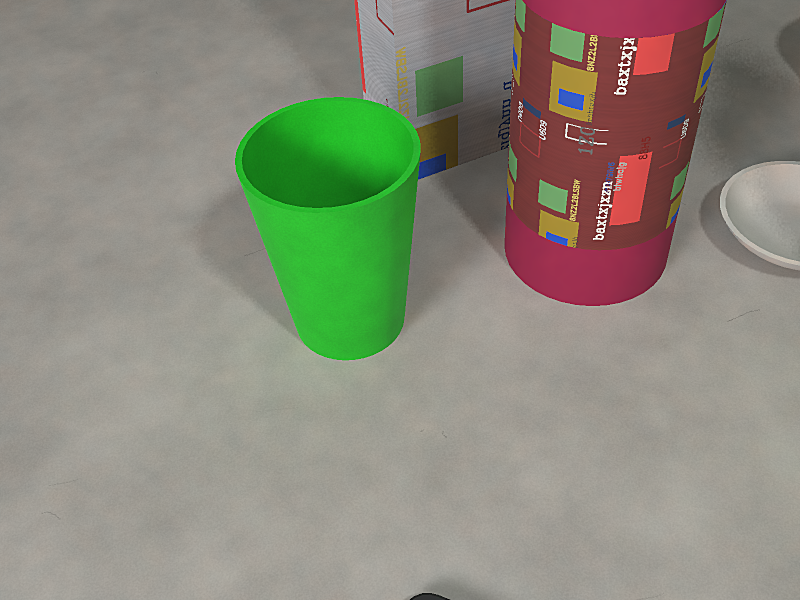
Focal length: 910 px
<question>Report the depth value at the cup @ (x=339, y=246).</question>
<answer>0.384 m</answer>
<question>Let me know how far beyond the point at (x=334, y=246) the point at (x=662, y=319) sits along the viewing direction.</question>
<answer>0.078 m</answer>
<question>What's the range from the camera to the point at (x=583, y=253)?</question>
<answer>0.444 m</answer>
